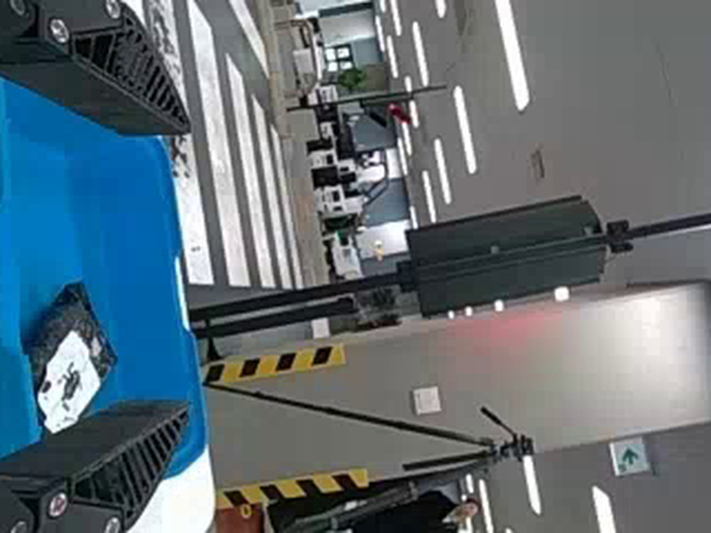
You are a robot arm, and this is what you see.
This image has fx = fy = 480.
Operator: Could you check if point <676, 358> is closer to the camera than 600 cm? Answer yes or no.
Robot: yes
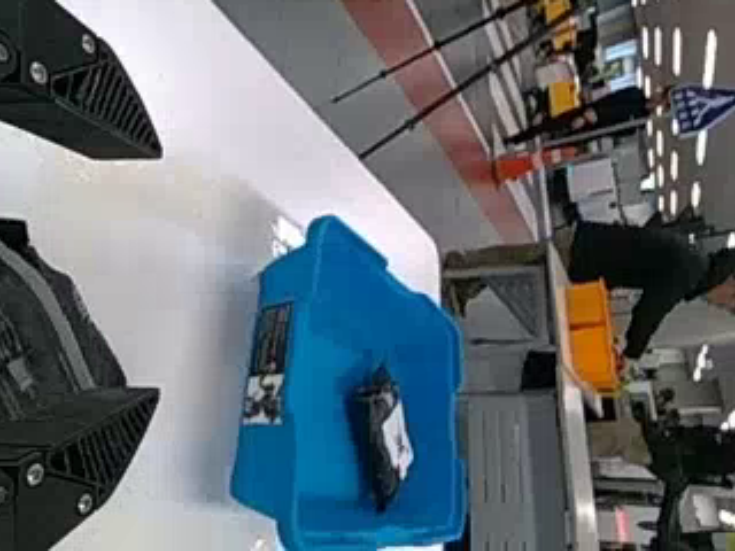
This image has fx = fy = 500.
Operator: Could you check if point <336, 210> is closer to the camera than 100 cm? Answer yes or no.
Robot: yes
